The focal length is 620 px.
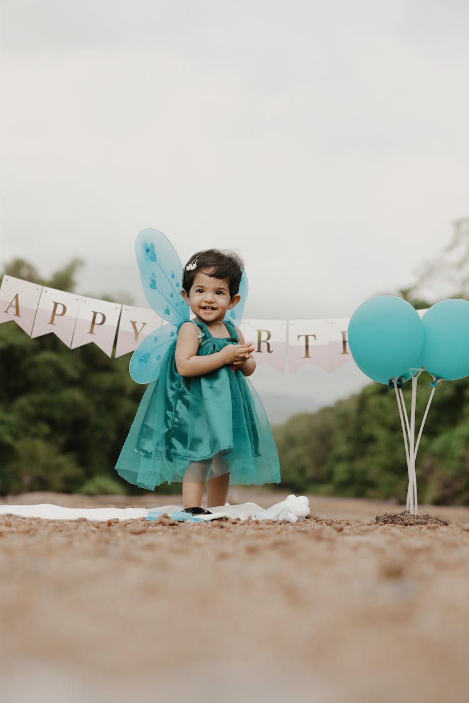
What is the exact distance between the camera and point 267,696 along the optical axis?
0.78 metres

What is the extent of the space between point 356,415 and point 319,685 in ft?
41.0

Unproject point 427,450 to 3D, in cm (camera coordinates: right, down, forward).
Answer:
(326, 168, 1050)

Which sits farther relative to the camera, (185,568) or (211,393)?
(211,393)

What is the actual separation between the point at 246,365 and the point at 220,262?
0.57 m

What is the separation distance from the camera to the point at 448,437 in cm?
998

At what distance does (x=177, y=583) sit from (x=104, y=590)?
0.44 ft

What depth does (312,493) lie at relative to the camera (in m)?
13.5

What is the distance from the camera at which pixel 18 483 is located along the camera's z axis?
34.0 feet

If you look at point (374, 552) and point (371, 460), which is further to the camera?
point (371, 460)

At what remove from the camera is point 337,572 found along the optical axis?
1.25m

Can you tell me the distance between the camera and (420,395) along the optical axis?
10297 mm

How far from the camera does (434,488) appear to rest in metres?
10.4

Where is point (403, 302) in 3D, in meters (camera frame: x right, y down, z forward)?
(0.90, -0.26, 3.31)

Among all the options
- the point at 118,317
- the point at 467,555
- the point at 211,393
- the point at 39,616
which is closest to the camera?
the point at 39,616

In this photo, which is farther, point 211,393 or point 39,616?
point 211,393

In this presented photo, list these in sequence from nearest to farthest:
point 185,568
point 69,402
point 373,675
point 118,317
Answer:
point 373,675
point 185,568
point 118,317
point 69,402

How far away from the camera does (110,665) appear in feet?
2.78

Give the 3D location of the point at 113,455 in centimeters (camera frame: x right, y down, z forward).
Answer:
(-232, 199, 1192)

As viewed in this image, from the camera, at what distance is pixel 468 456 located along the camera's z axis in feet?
32.0

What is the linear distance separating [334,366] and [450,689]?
12.8 feet

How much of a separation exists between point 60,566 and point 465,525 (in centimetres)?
229

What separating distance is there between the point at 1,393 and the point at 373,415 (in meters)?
7.04
